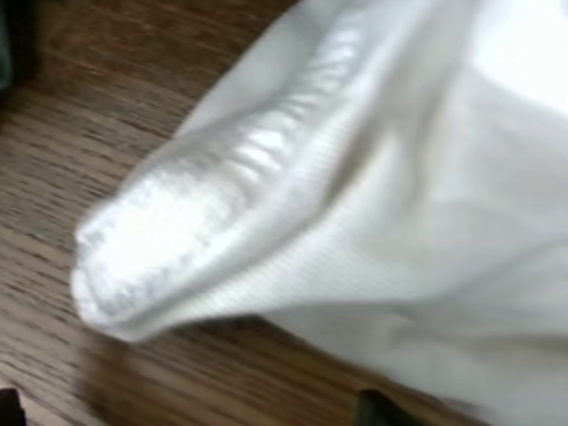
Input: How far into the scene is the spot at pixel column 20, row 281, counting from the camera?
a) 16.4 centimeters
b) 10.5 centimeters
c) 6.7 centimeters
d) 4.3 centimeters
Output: b)
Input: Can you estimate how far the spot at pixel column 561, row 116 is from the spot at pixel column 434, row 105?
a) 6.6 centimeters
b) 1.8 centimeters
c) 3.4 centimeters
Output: b)
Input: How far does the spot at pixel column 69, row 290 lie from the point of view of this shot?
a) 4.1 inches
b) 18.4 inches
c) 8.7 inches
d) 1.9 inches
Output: a)
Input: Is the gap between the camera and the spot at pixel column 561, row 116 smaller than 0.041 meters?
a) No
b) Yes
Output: a)
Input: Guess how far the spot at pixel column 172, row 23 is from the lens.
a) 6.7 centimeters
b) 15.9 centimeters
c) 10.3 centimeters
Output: c)
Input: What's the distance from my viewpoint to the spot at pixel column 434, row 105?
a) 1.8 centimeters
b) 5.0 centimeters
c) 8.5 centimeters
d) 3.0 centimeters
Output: c)
